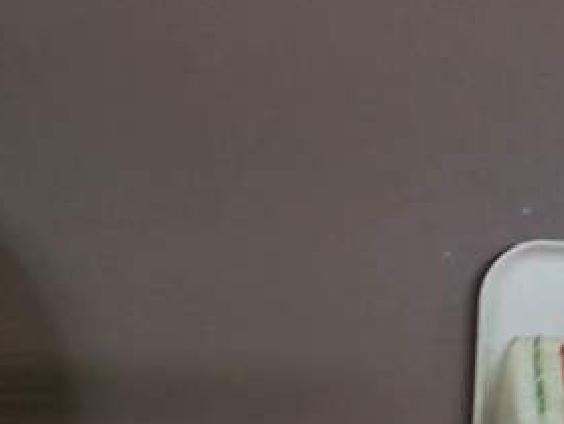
**Question:** From where this photo was taken, how far away is the point at (201,374), in millimetres?
**Answer:** 433 mm.

**Question:** I need to know: is the point at (327,354) over 1000 mm from the camera?
**Answer:** No.

**Question:** What's the z-distance of the point at (388,248) from the camera, in millimetres?
**Answer:** 432 mm.

